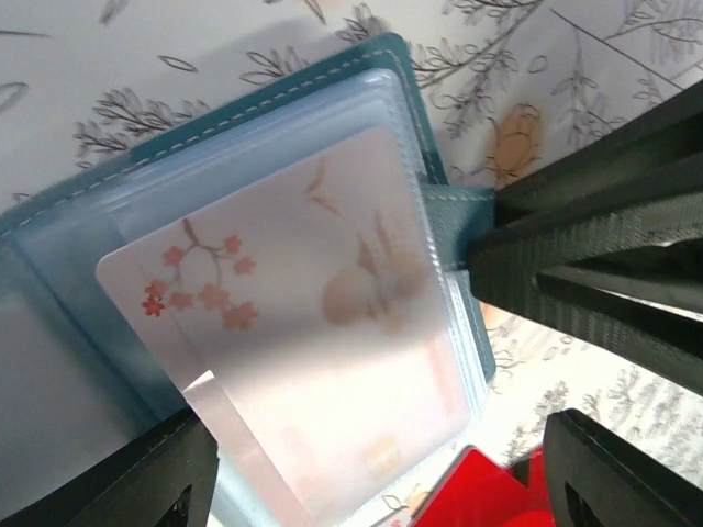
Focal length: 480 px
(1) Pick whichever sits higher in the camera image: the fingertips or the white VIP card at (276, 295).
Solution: the white VIP card at (276, 295)
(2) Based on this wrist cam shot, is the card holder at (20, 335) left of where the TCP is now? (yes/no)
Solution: yes
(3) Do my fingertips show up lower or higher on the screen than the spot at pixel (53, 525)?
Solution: higher
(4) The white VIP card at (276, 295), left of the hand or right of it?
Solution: left
